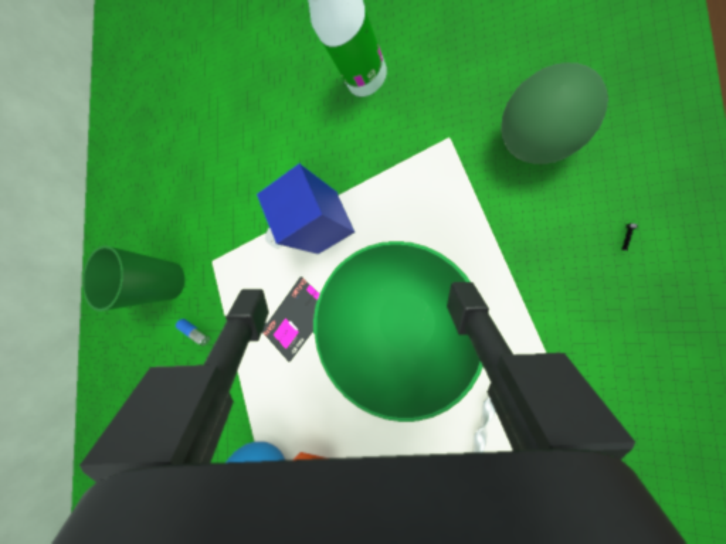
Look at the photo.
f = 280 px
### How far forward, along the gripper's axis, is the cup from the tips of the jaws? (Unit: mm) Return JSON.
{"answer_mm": 173}

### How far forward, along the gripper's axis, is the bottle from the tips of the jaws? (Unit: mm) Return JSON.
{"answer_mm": 216}

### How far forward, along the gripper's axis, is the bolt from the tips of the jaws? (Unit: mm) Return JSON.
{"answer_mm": 90}

